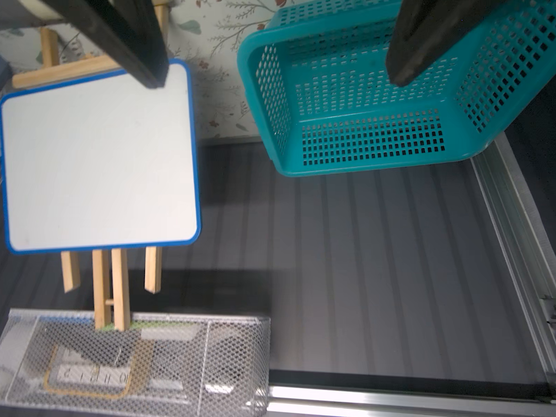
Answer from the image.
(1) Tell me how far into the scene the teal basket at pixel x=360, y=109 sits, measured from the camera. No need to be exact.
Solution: 44cm.
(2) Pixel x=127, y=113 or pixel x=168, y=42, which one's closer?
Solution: Pixel x=127, y=113.
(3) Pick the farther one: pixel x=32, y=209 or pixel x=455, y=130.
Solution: Pixel x=455, y=130.
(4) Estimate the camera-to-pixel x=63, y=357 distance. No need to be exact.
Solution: 33cm.
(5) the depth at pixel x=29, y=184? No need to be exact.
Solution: 33cm.
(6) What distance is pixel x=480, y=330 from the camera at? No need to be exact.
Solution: 37cm.
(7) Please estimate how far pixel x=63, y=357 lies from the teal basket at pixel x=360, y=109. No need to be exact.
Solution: 61cm.
